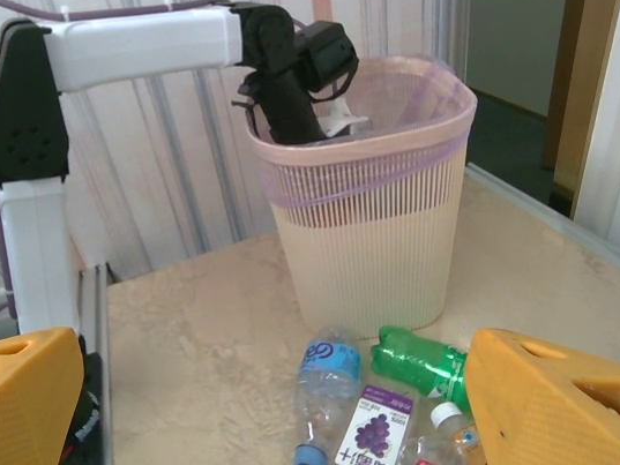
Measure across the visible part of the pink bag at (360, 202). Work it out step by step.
True size ≈ 21.4 cm
Opposite edges: (277, 228), (464, 170)
Apparent size = √((464 - 277)² + (228 - 170)²) = 196 px
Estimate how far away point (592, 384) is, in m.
0.07
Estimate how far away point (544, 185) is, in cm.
214.6
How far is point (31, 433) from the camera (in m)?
0.08
